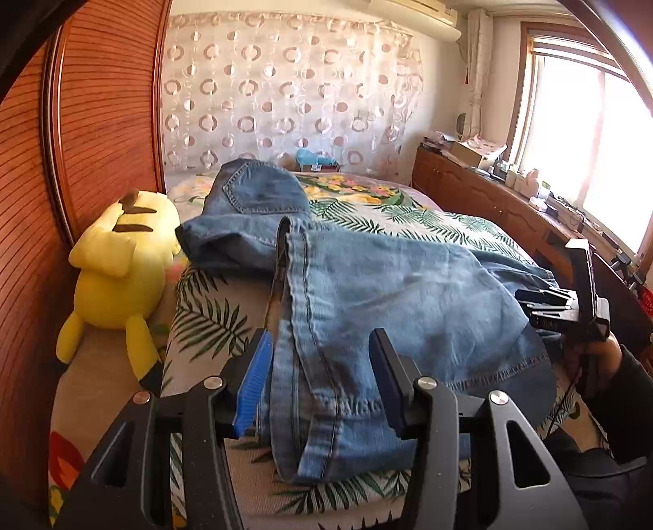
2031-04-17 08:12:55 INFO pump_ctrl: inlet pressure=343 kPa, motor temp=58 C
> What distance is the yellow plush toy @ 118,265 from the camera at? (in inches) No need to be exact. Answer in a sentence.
Looking through the camera, the yellow plush toy @ 118,265 is about 13 inches away.
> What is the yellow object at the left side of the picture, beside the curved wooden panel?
A plush toy
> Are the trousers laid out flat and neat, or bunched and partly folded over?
They are bunched and partly folded over.
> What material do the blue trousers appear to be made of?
Denim
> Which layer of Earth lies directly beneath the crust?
The mantle
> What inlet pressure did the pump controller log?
The logged inlet pressure was 343 kPa.
